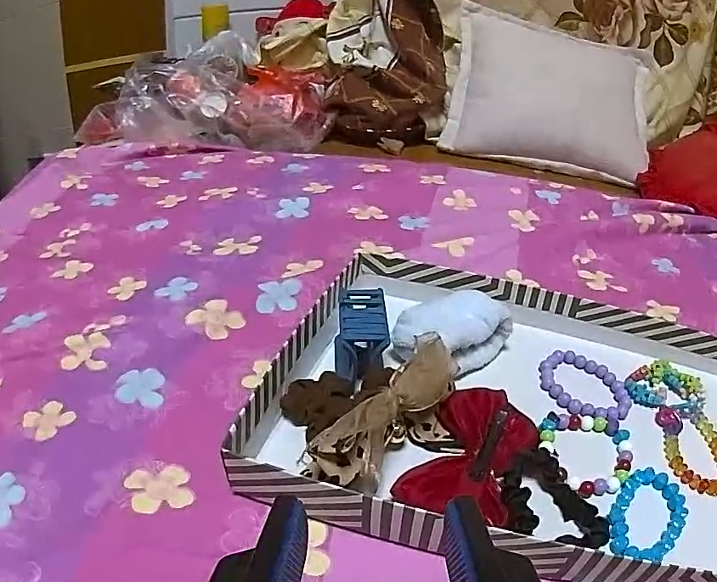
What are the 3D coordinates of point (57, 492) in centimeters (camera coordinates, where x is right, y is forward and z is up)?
(-18.4, 26.0, -11.3)

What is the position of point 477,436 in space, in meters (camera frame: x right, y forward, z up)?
(0.069, 0.288, -0.083)

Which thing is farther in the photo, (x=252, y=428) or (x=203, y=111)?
(x=203, y=111)

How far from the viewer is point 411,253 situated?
0.48 m

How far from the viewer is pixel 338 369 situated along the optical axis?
349 millimetres

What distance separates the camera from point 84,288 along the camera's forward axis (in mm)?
457

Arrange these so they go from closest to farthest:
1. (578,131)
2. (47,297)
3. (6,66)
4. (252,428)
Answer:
1. (252,428)
2. (47,297)
3. (578,131)
4. (6,66)

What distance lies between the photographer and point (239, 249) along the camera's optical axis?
0.52m

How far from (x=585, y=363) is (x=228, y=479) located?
0.871 feet

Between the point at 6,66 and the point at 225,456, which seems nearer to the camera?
the point at 225,456

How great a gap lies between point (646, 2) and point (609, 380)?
96.0 cm

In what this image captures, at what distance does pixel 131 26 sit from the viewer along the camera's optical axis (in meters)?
1.14

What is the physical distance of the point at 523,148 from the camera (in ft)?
2.97

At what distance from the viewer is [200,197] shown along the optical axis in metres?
0.64

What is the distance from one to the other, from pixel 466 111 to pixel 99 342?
30.99 inches

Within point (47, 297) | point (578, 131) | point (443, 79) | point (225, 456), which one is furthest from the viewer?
point (443, 79)

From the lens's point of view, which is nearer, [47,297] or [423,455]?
[423,455]

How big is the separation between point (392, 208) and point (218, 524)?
0.44 m

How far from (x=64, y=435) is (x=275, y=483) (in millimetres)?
165

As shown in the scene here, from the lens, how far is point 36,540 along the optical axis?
0.23 meters

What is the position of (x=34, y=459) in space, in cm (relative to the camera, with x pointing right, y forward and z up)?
(-21.3, 28.0, -10.0)

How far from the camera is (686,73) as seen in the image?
88.8 centimetres
